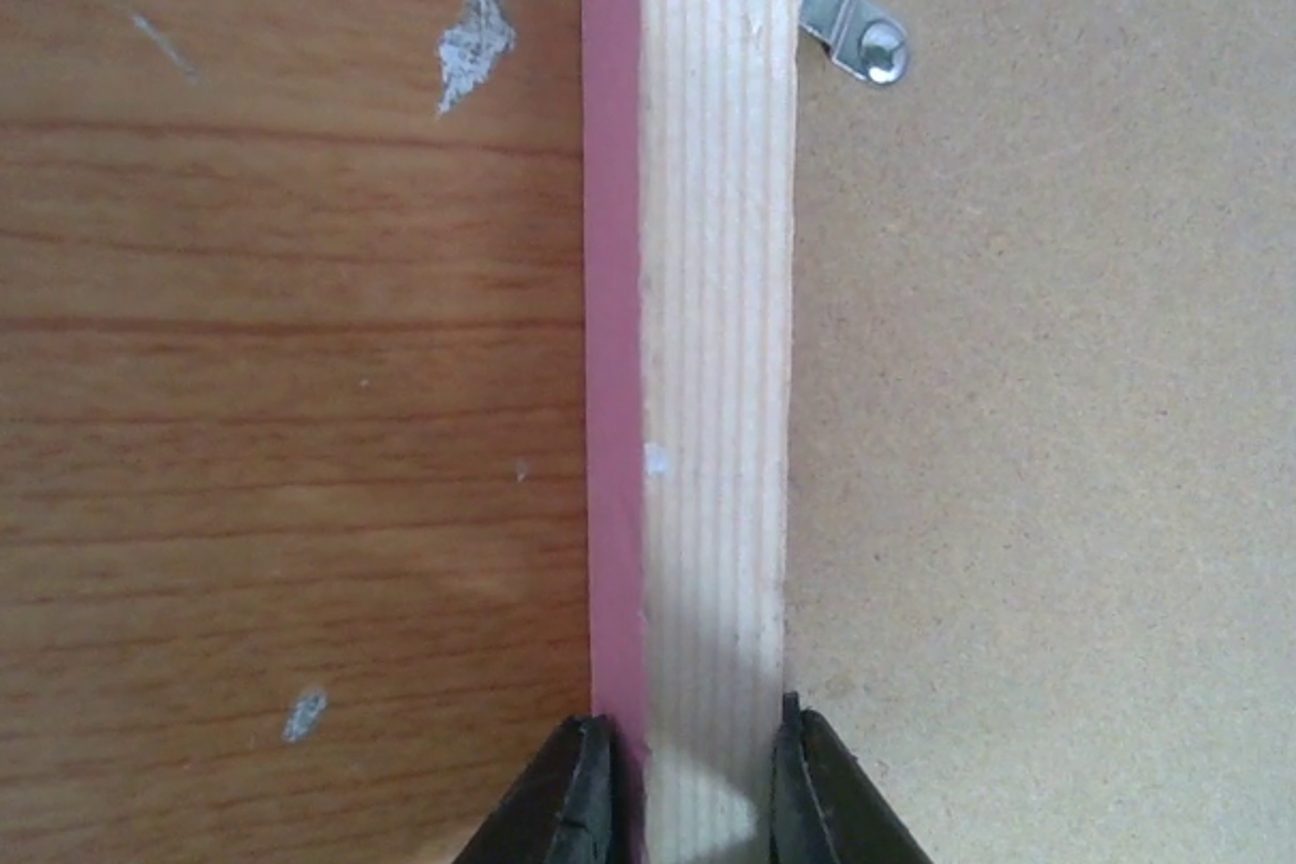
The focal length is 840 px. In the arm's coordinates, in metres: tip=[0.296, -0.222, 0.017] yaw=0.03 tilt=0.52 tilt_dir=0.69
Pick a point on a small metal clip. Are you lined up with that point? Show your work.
Small metal clip: pixel (867, 41)
Going straight down, the gripper lands at: (689, 766)
Error right in the image: about 0.023 m
Error up in the image: about 0.082 m
Image right, in the arm's axes = (cos(yaw), sin(yaw)) = (cos(0.03), sin(0.03)) = (1.000, 0.030)
Image up, in the arm's axes = (-sin(yaw), cos(yaw)) = (-0.030, 1.000)
Move = error right * image right + error up * image up = 0.023 * (1.000, 0.030) + 0.082 * (-0.030, 1.000) = (0.021, 0.083) m
New position = tip + move = (0.296, -0.222) + (0.021, 0.083) = (0.317, -0.139) m
Length of the move = sqrt(0.021^2 + 0.083^2) = 0.086 m
Lined up (within 0.02 m)? 0.086 >= 0.02, so no
